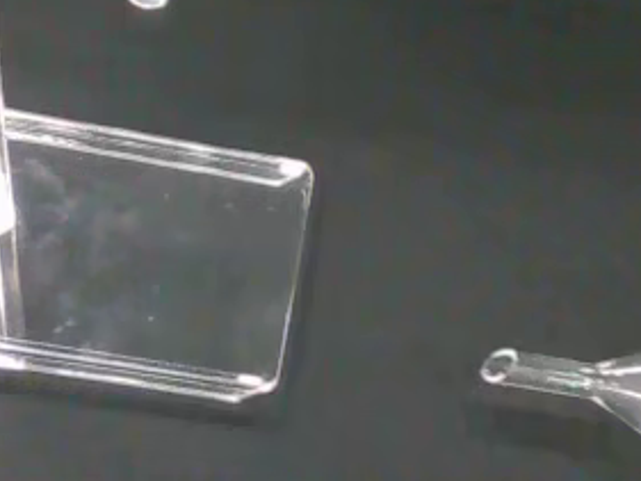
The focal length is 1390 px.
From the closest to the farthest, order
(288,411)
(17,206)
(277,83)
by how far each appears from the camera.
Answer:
(288,411)
(17,206)
(277,83)

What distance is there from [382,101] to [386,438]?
144 mm

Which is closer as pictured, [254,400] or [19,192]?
[254,400]

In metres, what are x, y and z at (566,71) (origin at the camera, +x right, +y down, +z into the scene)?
(0.096, -0.066, 0.542)

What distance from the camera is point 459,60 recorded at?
53.8 centimetres

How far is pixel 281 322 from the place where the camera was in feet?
1.483

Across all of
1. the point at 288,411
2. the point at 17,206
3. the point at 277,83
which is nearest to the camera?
the point at 288,411

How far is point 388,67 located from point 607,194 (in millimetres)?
97

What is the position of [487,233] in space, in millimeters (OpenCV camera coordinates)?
(58, -3, 486)

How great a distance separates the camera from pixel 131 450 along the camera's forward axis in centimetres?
41.9

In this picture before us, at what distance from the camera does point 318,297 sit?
461 millimetres

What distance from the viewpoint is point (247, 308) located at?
454mm

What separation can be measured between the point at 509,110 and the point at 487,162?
0.096 feet

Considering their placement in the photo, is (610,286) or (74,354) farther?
(610,286)

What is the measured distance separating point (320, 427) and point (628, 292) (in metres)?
0.124

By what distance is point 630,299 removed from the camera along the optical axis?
0.477m

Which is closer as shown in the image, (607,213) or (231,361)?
(231,361)

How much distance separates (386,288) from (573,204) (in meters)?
0.083

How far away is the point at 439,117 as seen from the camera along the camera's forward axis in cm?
51.8

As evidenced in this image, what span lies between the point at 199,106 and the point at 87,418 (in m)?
0.133

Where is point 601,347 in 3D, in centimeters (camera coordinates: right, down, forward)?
(9.4, 3.6, 46.2)

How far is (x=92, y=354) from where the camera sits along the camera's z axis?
1.434 ft

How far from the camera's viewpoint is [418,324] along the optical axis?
1.506 ft
